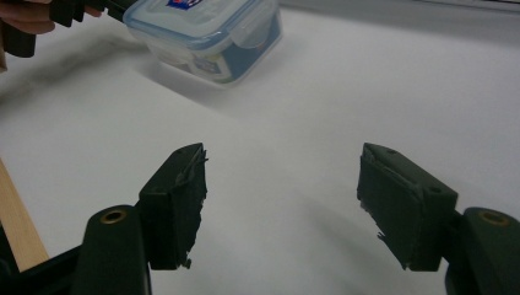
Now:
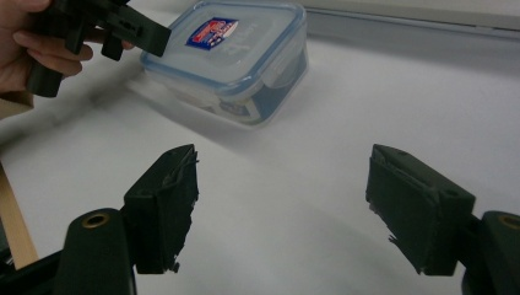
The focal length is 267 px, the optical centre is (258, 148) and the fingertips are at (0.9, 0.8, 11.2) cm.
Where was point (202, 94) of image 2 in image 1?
[177, 49]
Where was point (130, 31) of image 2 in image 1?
out of view
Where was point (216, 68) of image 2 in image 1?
[190, 24]
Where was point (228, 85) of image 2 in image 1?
[199, 39]
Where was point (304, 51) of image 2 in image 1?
[277, 17]
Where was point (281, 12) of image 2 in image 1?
out of view
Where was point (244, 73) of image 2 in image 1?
[214, 29]
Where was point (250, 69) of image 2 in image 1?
[221, 25]
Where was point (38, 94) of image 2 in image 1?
[13, 54]
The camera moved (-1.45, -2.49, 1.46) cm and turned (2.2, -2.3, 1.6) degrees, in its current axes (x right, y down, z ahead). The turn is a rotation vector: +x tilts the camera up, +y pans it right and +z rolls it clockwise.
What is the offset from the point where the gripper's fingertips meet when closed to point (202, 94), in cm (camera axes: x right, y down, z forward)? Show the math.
Same point in image 1: (177, 49)
Lens distortion: small
Corrected for the turn = (177, 49) rotated by (-2.2, 2.3, -1.6) degrees = (187, 64)
Disparity in y = 64 - 94 = -30 px
Pixels from centre = 64 - 148 = -84 px
Depth = (focal length × move down - pixels from centre × move ahead) / disparity = (267 × (-2.49) - (-84) × 1.46) / (-30) = (-664.83 - (-122.64)) / (-30) = -542.19 / (-30) = 18.1 cm
Right of the camera = (x - centre x) × depth / focal length = (202 - 258) × 18.1 / 267 = -3.8 cm
Down from the camera = (y - centre y) × depth / focal length = (94 - 148) × 18.1 / 267 = -3.7 cm
Offset = (right, down, depth) - fingertips = (-3.8, -3.7, 18.1) - (0.9, 0.8, 11.2) = (-4.7, -4.5, 6.9) cm
Between the fingers? no
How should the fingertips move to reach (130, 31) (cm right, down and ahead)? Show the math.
Same point in image 1: out of view, so can't triangulate
Depth by eye ≈ 19.7 cm
Right of the camera ≈ -9.6 cm
Down from the camera ≈ -8.7 cm
Offset = (right, down, depth) - fingertips = (-9.6, -8.7, 19.7) - (0.9, 0.8, 11.2) = (-10.5, -9.5, 8.5) cm
Between the fingers? no
